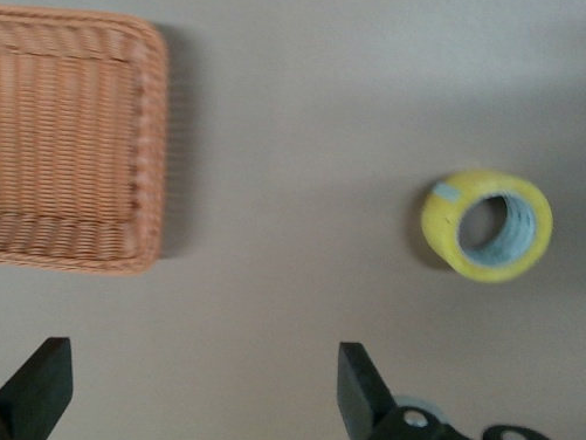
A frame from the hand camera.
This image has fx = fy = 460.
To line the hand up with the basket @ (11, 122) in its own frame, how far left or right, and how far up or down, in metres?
Left 0.227 meters / up 0.111 meters.
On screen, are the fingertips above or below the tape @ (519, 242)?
Below.
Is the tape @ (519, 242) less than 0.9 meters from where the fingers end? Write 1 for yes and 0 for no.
1
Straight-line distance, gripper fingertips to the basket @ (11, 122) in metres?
Approx. 0.411 meters.
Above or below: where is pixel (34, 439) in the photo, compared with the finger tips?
Below.
